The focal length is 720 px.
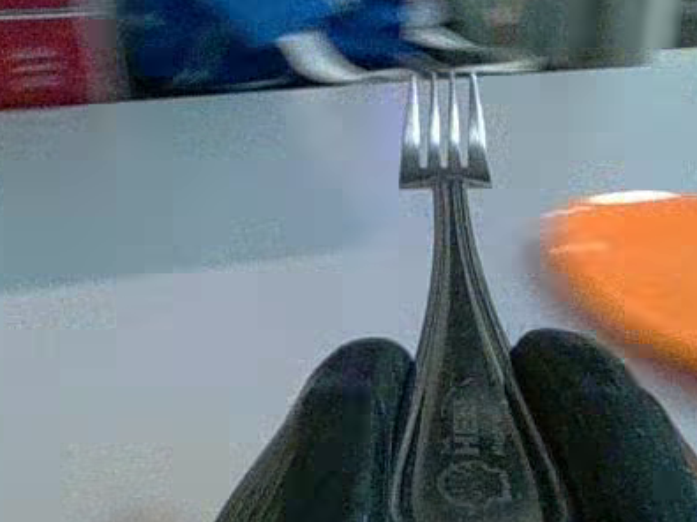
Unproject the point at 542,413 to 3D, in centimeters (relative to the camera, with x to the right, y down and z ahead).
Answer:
(2.2, 1.7, 7.9)

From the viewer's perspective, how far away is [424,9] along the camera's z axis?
108.6cm

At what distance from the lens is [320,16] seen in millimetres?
896

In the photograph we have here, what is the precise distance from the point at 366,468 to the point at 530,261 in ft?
1.184

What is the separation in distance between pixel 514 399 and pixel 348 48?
87.4 cm

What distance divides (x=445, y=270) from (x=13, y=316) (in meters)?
0.322

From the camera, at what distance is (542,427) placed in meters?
0.078

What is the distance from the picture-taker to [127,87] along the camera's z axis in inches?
34.57

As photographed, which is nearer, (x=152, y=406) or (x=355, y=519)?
(x=355, y=519)

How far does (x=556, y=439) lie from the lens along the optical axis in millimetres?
73

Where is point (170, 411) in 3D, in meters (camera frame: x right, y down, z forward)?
(-0.074, 0.063, 0.301)

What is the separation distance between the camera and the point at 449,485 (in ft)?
0.246

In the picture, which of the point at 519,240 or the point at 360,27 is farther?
the point at 360,27

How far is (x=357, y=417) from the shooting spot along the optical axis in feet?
0.240

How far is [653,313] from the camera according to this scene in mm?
341

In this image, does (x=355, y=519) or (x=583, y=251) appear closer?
(x=355, y=519)

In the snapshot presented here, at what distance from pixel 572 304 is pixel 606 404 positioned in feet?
1.015

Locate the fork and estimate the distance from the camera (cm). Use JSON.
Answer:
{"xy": [445, 355], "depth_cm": 9.5}
